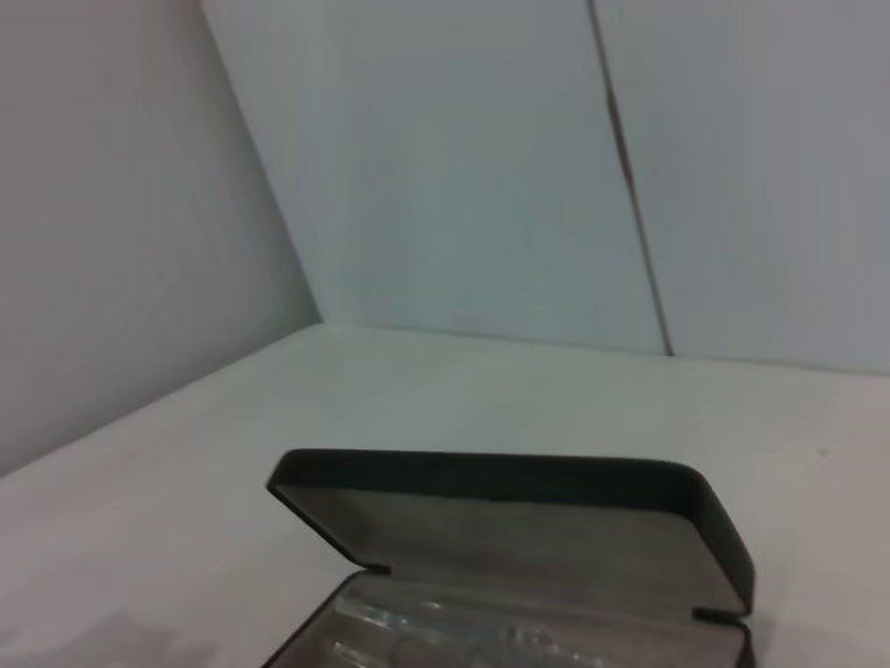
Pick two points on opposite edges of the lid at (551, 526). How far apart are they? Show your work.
True span ≈ 16.2 cm
Endpoints: (280, 499), (743, 546)
Apparent span = sqrt((743 - 280)^2 + (546 - 499)^2) = 465 px
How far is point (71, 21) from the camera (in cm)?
65.9
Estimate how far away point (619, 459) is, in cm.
23.6
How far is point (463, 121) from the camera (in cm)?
53.2
